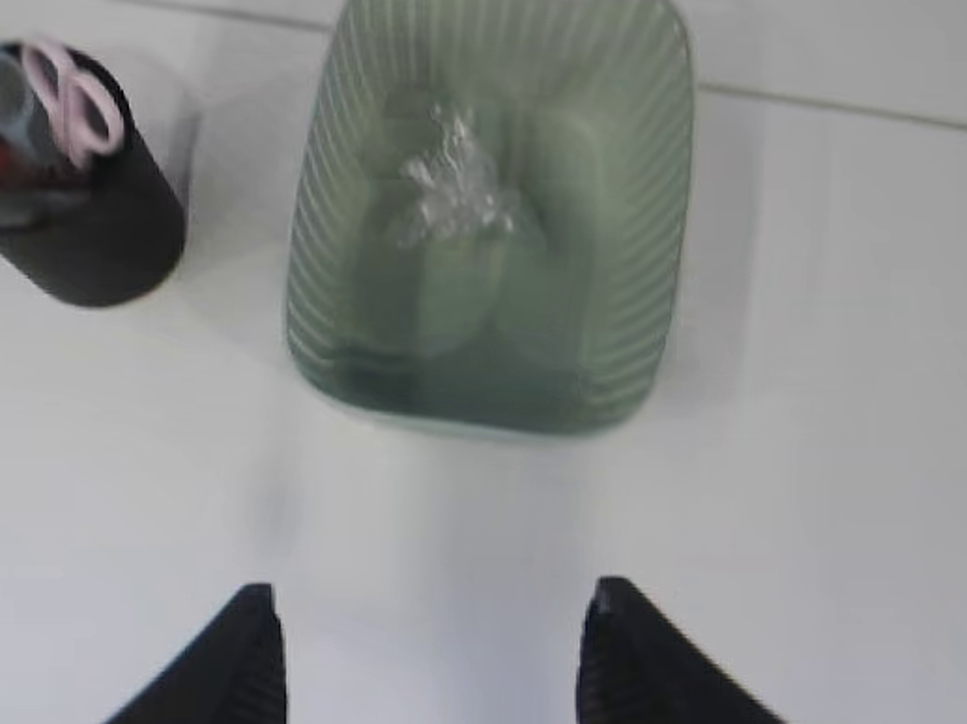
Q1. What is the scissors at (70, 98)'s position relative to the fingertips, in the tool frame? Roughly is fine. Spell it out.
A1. five inches left, then one inch up, then eleven inches forward

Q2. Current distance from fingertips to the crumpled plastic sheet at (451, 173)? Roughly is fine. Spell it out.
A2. fourteen inches

